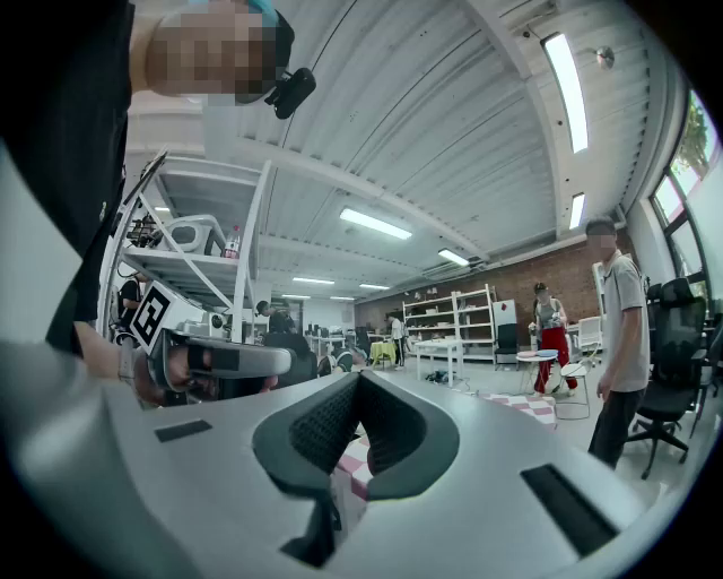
[request] What's the depth to point (334, 312)? Tell me briefly.
[reply] Estimated at 6.14 metres.
[request] Guess how far point (497, 359) is from the lens. Tell me briefly.
[reply] Looks like 3.27 metres.
[request] Which would the camera see as farther away: point (363, 180) or point (381, 301)? Answer in a sentence.
[reply] The more distant is point (381, 301).
[request] Which is nearest the camera out of point (330, 205) and point (282, 239)? Tell me briefly.
[reply] Going with point (330, 205).
[request] How much distance lies between point (334, 312) and point (497, 359), point to point? Tell me briefly.
[reply] Best guess: 5.18 metres.
[request] Less than 0.79 metres between the lens and point (372, 167)? Answer yes or no.
[reply] no
[request] How far apart are point (372, 167) and point (381, 301) in real space, point to point? Tell me briefly.
[reply] Looks like 4.89 metres.
[request] Judging from the image, how far is point (363, 180) from point (282, 239)? Tell me briefly.
[reply] 2.12 metres
